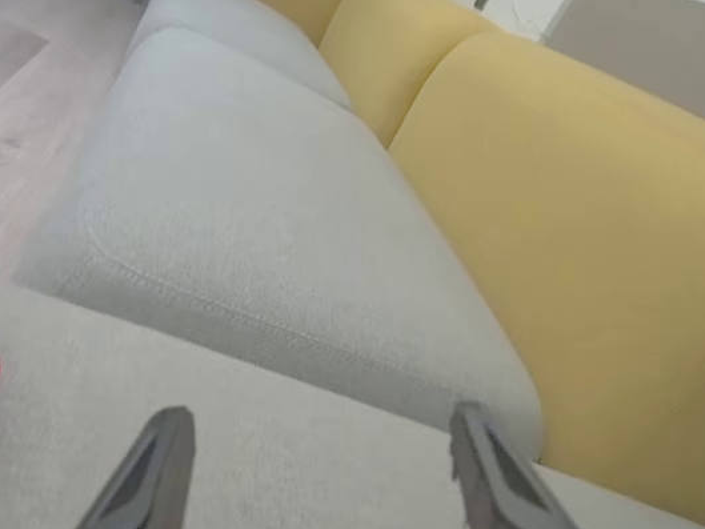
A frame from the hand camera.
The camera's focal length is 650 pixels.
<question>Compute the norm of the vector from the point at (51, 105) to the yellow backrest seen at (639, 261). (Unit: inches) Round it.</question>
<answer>Around 58 in, point to point.</answer>
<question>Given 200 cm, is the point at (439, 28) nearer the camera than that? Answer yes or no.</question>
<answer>yes</answer>
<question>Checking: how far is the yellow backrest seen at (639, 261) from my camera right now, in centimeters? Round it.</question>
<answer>I'd say 78 cm.</answer>
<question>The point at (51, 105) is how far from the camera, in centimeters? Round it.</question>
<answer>It's about 168 cm away.</answer>
